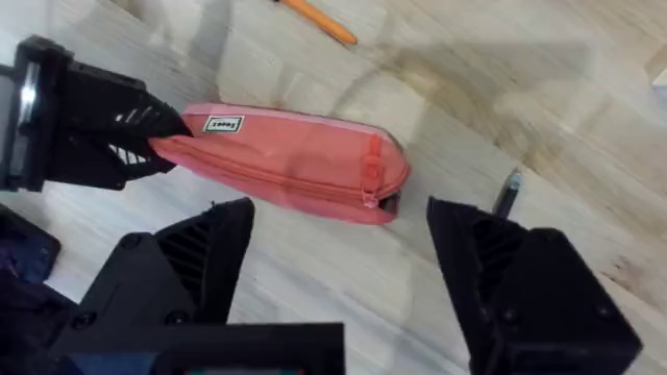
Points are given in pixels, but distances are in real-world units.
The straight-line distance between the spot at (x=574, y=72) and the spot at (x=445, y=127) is 12 centimeters.
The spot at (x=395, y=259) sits 41 centimeters from the camera.
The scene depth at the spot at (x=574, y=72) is 34 centimeters.
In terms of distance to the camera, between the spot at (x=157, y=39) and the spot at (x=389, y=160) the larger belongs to the spot at (x=157, y=39).
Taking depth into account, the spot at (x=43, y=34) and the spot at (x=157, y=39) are 13 centimeters apart.
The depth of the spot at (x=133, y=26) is 39 centimeters.
